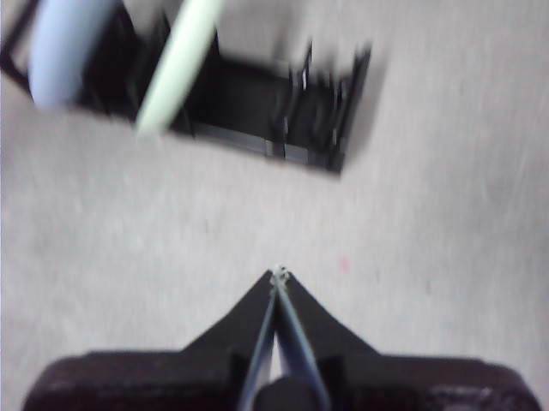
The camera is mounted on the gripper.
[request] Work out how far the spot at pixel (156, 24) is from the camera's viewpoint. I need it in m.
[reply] Approximately 0.445 m.
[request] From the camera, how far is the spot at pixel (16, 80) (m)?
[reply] It's 0.457 m away.
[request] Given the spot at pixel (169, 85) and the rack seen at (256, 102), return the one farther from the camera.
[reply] The rack seen at (256, 102) is farther.
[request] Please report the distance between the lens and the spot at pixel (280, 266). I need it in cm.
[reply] Its depth is about 42.2 cm.
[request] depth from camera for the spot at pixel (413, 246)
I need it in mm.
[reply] That's 421 mm.
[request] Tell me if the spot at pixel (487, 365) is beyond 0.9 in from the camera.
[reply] Yes
